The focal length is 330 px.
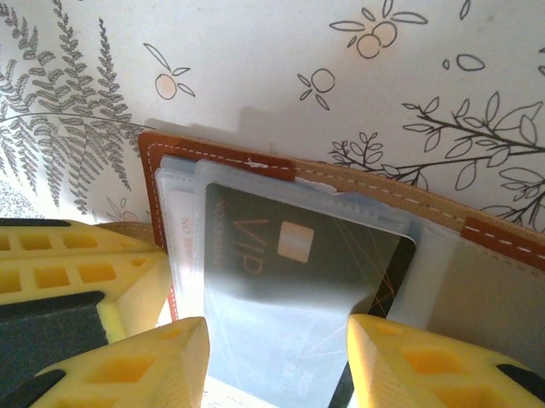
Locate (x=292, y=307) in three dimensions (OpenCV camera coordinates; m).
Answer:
(0.005, 0.031, 0.101)

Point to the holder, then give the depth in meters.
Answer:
(214,155), 0.101 meters

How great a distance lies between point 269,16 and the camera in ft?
0.26

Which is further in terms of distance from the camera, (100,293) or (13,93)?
(13,93)

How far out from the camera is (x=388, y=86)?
0.241ft

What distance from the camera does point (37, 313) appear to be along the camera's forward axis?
0.252 ft

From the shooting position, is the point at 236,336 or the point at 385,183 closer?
the point at 385,183

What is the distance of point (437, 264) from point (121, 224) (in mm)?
128

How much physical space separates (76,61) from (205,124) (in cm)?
5.9

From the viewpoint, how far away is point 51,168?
0.16 metres

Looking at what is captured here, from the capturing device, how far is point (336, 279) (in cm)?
8.9

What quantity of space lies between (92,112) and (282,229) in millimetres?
90

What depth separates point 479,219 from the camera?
2.91 inches

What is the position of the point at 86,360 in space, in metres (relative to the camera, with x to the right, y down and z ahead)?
(-0.038, 0.032, 0.066)

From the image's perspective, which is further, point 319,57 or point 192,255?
point 192,255

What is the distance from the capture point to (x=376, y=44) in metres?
0.07

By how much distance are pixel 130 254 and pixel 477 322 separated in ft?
0.34

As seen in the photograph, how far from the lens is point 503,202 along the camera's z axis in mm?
72
